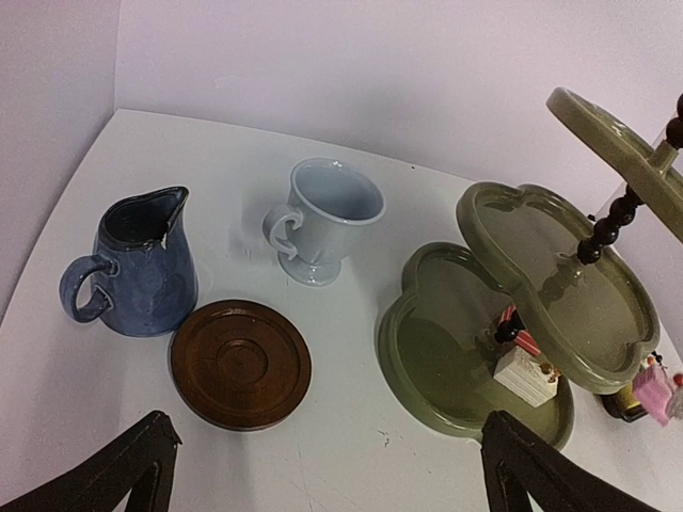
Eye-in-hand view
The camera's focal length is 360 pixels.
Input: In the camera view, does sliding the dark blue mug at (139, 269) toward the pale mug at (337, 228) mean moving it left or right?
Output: right
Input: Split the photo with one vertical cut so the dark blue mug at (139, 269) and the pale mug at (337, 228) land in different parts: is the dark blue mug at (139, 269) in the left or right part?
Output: left
